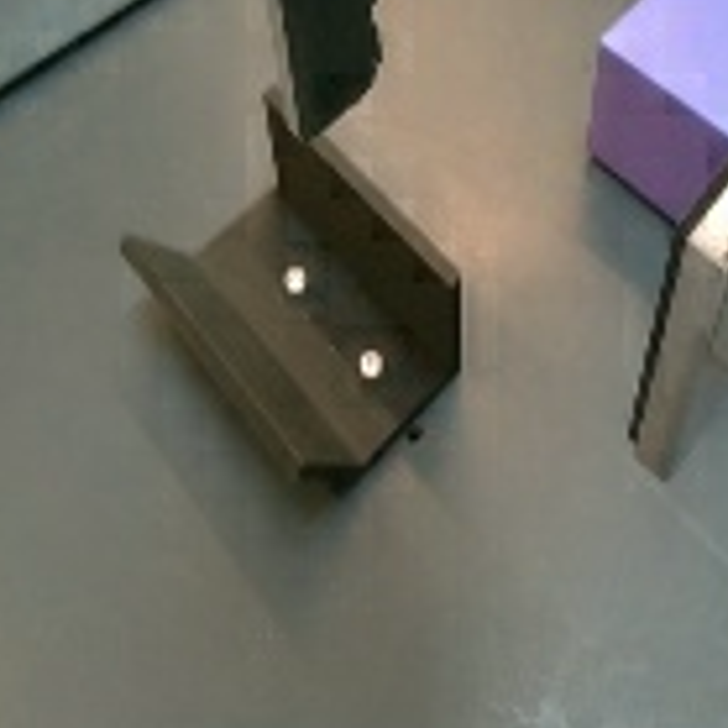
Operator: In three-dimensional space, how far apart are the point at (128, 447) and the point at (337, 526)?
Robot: 9.5 cm
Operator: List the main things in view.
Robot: In view are a dark angled bracket, a purple block, a dark piece at the top edge, and a pale, dark-edged piece at the right, all over a grey surface.
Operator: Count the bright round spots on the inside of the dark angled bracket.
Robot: There are two bright round spots inside the bracket.
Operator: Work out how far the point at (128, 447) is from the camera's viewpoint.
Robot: 35.5 cm
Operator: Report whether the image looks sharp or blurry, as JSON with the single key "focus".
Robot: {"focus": "blurry"}
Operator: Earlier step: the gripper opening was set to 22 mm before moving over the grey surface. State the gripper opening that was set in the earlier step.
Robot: The gripper opening was set to 22 mm.
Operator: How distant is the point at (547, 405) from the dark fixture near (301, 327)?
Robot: 11.1 cm
